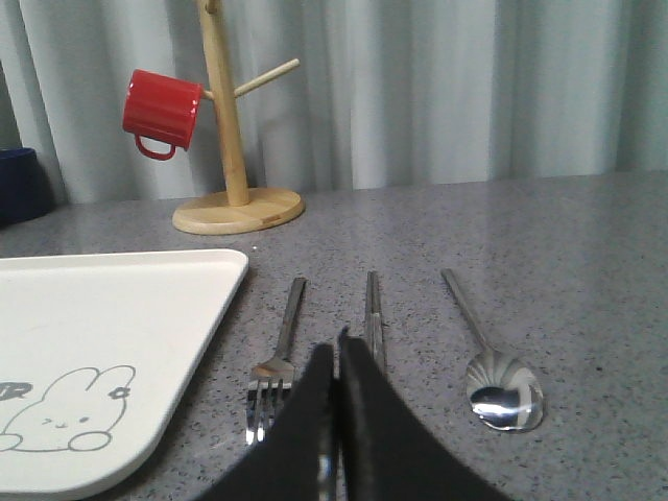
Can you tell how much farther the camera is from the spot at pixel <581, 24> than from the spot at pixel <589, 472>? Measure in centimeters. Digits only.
37.6
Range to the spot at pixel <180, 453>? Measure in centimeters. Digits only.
24.4
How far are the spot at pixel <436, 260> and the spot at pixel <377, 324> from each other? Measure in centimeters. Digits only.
11.7
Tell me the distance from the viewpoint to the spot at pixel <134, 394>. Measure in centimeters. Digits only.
28.8
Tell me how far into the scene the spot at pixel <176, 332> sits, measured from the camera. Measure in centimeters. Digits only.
34.9
